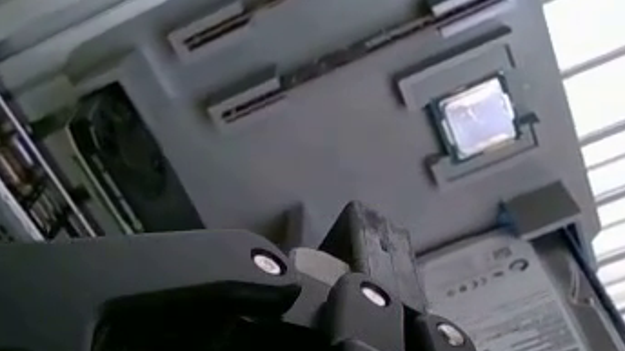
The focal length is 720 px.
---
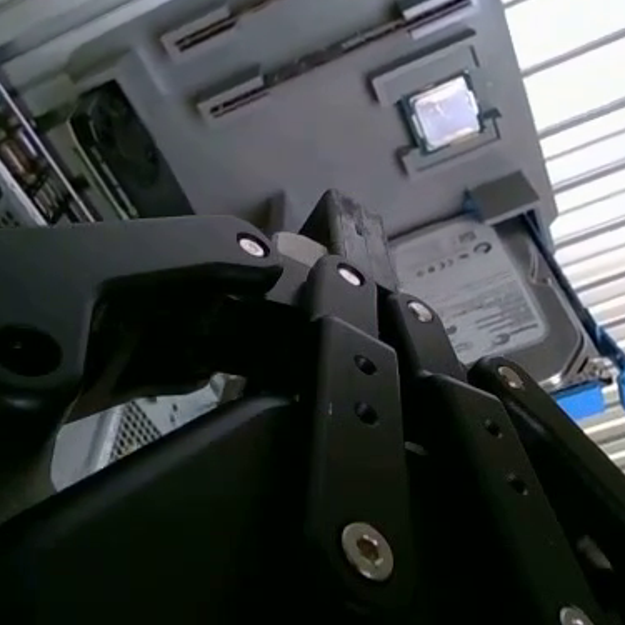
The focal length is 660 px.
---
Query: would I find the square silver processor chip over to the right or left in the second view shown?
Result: right
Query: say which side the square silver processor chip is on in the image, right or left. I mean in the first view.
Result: right
